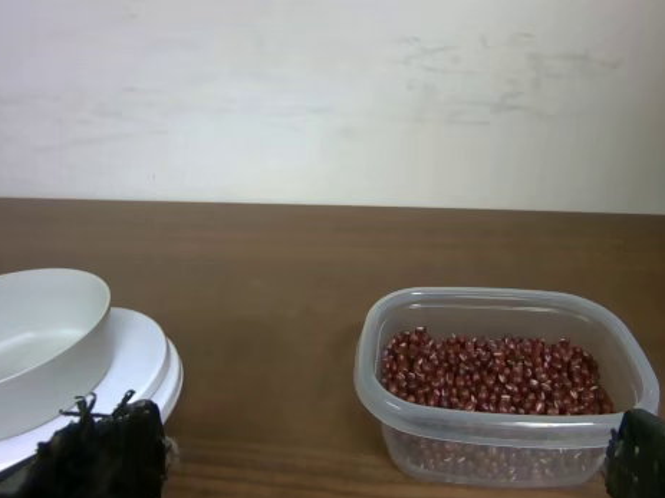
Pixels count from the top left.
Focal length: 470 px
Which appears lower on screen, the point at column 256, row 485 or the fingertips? In the shot, the point at column 256, row 485 appears lower than the fingertips.
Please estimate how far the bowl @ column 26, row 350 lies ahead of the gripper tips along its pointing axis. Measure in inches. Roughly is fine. 7 in from the fingertips.
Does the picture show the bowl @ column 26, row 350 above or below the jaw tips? The bowl @ column 26, row 350 appears above the jaw tips in the picture.
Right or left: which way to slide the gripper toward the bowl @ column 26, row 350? That's left.
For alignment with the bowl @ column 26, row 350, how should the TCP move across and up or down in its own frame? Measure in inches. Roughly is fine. Go 10 in left and 4 in down.
